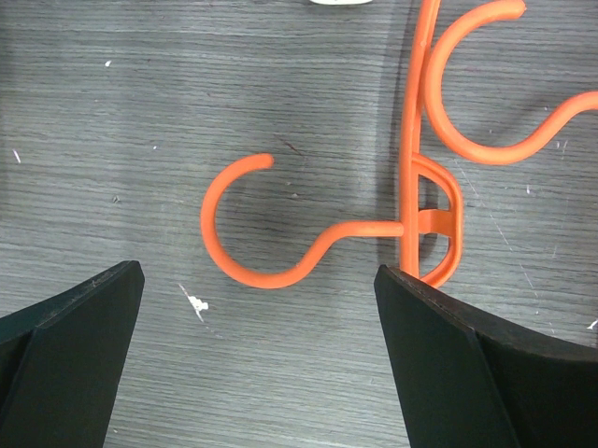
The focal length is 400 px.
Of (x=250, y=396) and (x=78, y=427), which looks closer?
(x=78, y=427)

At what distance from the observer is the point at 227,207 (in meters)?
0.197

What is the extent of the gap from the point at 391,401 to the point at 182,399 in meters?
0.112

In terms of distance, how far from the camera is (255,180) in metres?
0.194

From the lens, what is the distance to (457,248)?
0.588ft

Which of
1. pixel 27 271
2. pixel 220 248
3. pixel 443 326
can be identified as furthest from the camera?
pixel 27 271

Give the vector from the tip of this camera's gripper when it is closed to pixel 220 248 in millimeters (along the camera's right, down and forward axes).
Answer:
(-19, -8, 29)

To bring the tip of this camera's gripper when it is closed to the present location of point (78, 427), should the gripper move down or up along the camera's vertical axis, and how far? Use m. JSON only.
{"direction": "down", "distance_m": 0.032}

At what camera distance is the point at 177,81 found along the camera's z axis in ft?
0.612

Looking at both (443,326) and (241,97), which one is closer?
(443,326)

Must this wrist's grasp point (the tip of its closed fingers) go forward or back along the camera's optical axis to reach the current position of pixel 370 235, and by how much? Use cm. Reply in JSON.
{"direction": "forward", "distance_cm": 3.1}

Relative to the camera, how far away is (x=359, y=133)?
0.188m

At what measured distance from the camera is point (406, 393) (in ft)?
0.393

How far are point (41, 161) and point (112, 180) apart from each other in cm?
3.9

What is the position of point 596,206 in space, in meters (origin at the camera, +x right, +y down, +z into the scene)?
(0.131, -0.008, 0.190)

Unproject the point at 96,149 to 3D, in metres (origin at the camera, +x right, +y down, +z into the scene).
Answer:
(-0.101, -0.037, 0.194)

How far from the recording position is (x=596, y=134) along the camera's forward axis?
7.26 inches

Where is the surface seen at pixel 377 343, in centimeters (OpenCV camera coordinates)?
(3.9, 6.0, 20.6)

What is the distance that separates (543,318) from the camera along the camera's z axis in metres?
0.200

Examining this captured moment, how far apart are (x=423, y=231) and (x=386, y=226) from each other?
2.3 centimetres

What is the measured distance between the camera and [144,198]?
7.77 inches

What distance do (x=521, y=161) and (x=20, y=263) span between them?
25.6cm

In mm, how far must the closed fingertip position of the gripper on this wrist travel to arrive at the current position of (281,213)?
54

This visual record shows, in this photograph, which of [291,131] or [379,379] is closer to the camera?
[291,131]

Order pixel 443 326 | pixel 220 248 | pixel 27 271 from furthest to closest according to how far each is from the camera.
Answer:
1. pixel 27 271
2. pixel 220 248
3. pixel 443 326

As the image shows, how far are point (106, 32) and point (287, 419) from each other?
21.7cm

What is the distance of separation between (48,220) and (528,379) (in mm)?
217
